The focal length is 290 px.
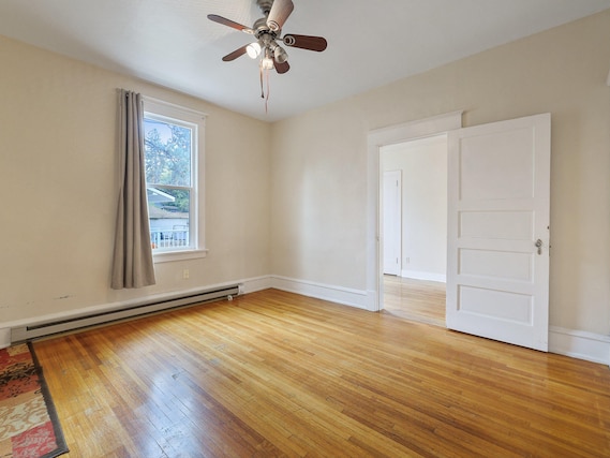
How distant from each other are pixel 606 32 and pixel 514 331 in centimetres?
261

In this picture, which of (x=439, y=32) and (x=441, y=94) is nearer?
(x=439, y=32)

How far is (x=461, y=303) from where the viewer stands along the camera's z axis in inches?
119

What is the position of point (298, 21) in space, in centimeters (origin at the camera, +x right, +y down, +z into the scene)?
(-5, -177, 249)

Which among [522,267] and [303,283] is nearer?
[522,267]

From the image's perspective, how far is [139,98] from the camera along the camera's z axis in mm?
3478

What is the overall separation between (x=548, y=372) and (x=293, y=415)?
201 cm

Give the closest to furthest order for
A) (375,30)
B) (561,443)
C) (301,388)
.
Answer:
1. (561,443)
2. (301,388)
3. (375,30)

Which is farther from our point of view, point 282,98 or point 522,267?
point 282,98

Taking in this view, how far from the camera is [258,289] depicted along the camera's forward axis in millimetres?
4956

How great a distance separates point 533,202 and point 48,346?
468cm

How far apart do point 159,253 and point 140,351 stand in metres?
1.42

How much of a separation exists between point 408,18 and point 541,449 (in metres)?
3.10

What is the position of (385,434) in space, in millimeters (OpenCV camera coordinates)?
(449, 1146, 1615)

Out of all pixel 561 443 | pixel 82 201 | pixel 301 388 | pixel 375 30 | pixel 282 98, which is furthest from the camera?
pixel 282 98

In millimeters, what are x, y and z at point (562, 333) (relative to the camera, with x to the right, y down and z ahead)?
(2259, 913, 2524)

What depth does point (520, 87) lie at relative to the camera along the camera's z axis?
107 inches

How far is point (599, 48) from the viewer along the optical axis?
234cm

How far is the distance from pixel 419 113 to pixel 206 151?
2927 millimetres

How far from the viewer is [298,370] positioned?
91.8 inches

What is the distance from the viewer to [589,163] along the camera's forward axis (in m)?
2.41

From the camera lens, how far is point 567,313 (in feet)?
8.27

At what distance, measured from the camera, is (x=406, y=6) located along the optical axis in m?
2.32
